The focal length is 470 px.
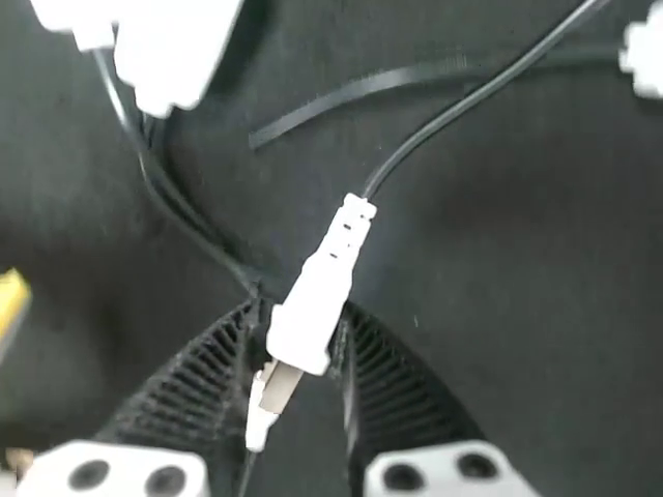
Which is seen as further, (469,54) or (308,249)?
(308,249)

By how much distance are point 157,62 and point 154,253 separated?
0.080 metres

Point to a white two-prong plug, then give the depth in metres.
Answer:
(309, 311), 0.122 metres

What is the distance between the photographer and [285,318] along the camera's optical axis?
123 millimetres

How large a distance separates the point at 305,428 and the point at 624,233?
0.163 m

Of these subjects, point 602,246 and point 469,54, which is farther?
point 602,246

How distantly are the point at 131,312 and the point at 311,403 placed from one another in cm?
9.2

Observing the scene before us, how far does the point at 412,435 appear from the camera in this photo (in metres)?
0.084

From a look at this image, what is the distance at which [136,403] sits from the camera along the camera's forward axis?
8.8 cm

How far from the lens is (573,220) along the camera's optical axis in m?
0.181

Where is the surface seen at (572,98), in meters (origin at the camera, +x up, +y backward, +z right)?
(0.050, -0.165, 0.086)

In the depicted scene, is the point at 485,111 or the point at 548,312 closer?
the point at 485,111

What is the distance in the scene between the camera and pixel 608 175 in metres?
0.174

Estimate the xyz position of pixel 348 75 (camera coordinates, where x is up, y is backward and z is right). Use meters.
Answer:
(0.058, -0.165, 0.008)

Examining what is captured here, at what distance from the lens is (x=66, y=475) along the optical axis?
0.235 feet

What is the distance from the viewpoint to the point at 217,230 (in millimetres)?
190

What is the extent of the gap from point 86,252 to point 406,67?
0.147 meters

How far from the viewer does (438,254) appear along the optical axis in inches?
7.46
